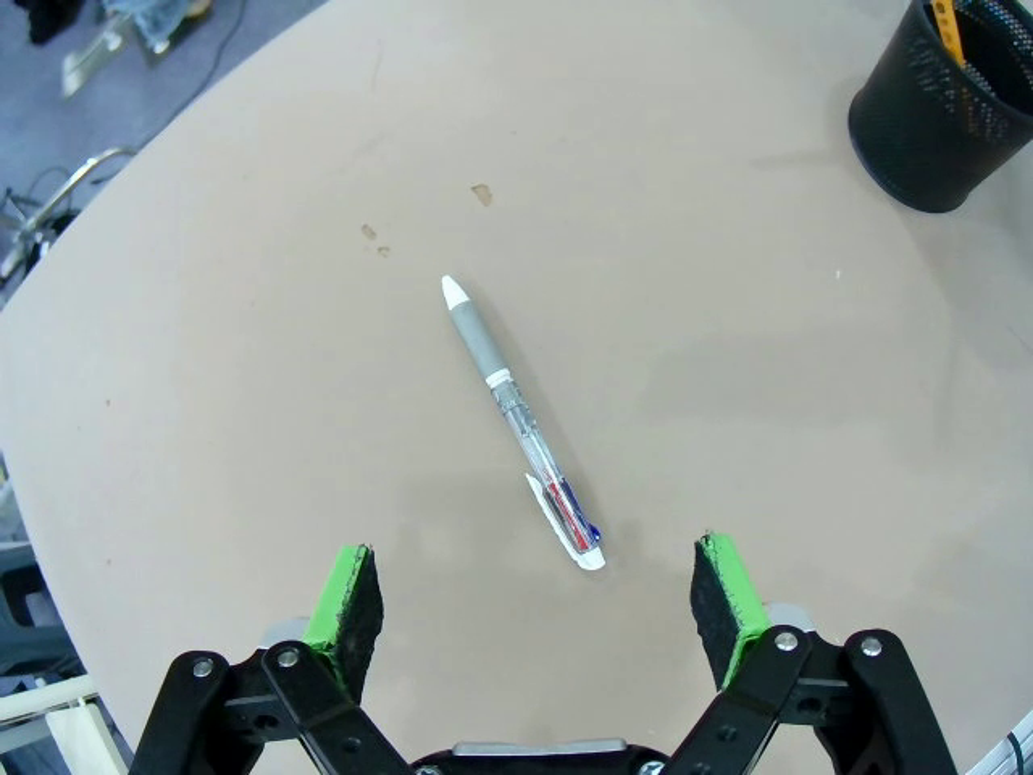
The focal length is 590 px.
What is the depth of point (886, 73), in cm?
19.0
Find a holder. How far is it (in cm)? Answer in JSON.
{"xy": [945, 105], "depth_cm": 16.4}
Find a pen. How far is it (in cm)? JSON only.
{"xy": [517, 417], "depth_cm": 24.2}
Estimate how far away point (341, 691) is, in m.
0.086
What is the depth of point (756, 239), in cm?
24.4
